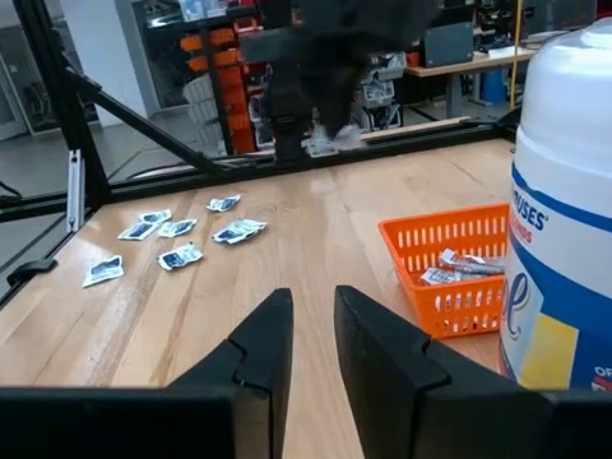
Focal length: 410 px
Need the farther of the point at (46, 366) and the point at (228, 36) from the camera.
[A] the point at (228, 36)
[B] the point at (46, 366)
A

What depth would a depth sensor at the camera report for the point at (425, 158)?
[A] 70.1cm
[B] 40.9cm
A

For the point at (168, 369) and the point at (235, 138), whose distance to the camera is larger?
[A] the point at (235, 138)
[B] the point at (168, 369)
A

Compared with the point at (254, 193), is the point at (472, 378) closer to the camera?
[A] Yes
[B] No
A

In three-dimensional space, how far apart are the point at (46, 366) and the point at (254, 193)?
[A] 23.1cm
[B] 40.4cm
B

